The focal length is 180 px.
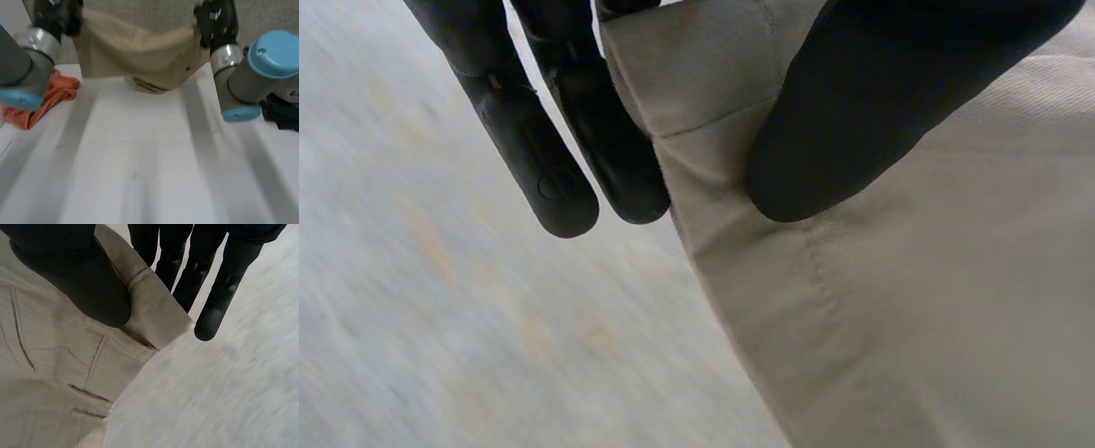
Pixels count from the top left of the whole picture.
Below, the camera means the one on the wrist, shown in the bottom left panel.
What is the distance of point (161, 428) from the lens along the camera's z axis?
460 mm

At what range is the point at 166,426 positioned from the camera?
0.46 metres

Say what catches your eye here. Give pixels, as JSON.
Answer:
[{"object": "waistband", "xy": [153, 317]}]

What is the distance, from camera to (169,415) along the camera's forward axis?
462 mm
